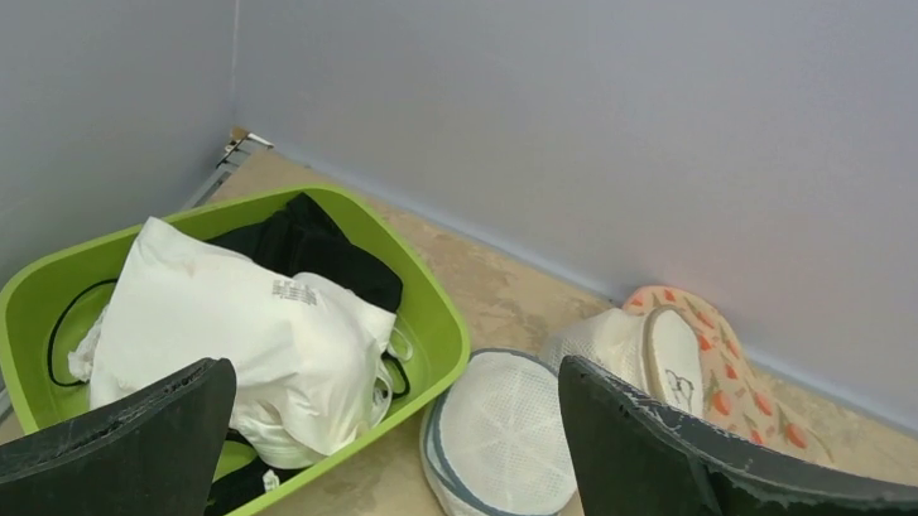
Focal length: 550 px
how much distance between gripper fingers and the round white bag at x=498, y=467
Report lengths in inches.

15.5 in.

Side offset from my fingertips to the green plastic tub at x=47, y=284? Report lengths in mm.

301 mm to the left.

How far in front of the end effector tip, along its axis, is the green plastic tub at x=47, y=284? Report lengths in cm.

21.1 cm.

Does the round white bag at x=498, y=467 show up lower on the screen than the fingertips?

Yes.

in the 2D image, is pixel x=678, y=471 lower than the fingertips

Yes.

